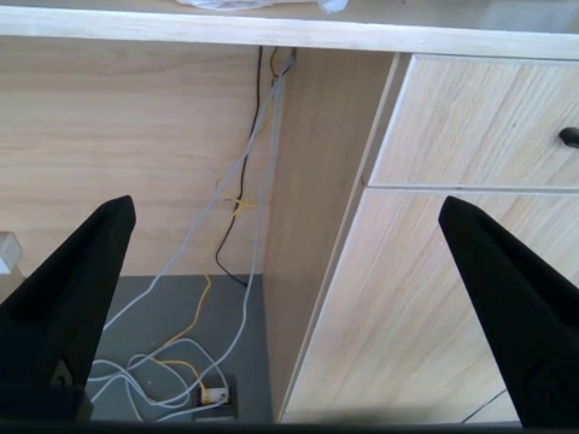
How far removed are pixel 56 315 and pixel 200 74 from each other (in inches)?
31.14

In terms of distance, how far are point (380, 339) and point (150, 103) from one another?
24.97 inches

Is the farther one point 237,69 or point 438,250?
point 237,69

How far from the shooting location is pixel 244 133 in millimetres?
899

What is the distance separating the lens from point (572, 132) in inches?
14.10

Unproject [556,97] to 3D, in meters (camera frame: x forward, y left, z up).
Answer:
(0.335, -0.209, 0.094)

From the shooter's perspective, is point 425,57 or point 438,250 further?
point 438,250

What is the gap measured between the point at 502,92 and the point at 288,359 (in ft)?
1.861

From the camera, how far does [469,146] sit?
1.184ft

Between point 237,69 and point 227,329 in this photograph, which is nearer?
point 237,69

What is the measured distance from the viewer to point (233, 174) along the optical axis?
97.7 cm

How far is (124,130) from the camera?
867 millimetres

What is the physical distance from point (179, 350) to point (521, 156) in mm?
952

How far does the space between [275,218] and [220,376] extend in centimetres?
45.1

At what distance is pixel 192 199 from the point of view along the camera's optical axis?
1020 millimetres

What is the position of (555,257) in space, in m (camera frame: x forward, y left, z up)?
(0.501, -0.314, -0.049)

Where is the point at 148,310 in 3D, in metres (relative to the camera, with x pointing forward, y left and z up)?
(1.132, 0.400, -0.271)

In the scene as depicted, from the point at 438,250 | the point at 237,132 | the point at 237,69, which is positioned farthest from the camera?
the point at 237,132

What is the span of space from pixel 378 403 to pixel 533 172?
595mm

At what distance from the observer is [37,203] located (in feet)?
3.197

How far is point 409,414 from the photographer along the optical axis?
88.2cm

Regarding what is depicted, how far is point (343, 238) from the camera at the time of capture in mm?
441

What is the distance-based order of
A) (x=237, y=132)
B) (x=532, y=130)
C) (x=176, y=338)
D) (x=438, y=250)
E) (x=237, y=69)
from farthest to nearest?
(x=176, y=338) > (x=237, y=132) > (x=237, y=69) > (x=438, y=250) > (x=532, y=130)
